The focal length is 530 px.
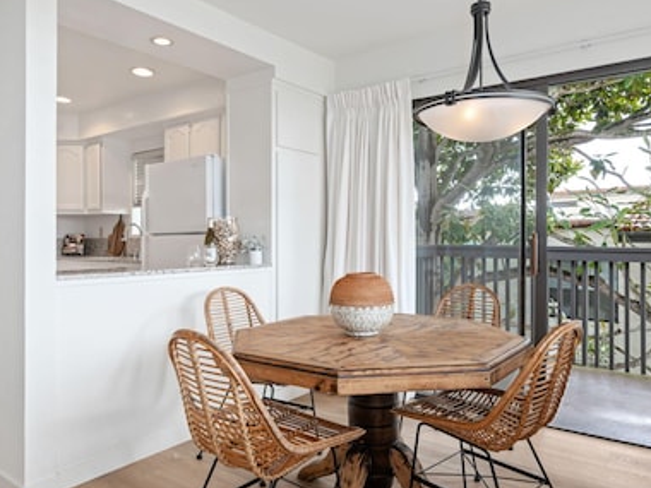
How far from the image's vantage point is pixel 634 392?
154 inches

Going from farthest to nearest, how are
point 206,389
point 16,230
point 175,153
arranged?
point 175,153 → point 16,230 → point 206,389

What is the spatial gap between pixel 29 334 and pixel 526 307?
9.10 feet

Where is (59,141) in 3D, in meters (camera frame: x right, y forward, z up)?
(-2.82, 5.51, 1.09)

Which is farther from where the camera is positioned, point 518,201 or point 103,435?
point 518,201

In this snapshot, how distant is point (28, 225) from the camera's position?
7.25 feet

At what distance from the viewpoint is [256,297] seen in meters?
3.51

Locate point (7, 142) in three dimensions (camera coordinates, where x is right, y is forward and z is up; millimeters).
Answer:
(-1408, 2295, 448)

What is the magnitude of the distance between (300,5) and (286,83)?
0.63 metres

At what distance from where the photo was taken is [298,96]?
3.83 m

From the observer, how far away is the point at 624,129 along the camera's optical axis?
4.61 m

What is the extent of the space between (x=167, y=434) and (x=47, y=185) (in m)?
1.46

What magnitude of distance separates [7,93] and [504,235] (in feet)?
9.46

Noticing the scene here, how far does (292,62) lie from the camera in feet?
12.3

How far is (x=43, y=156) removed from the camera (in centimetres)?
227

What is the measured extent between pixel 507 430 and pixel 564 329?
403mm

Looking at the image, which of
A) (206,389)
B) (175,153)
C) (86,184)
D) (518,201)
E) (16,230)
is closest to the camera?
(206,389)

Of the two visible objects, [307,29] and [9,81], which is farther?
[307,29]

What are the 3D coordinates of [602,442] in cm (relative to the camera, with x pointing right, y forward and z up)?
(152, 304, -110)

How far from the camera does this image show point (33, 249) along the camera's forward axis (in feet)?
7.29

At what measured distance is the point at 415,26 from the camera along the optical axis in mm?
3502

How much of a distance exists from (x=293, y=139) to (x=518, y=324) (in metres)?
1.93

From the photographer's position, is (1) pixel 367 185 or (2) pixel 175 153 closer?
(1) pixel 367 185
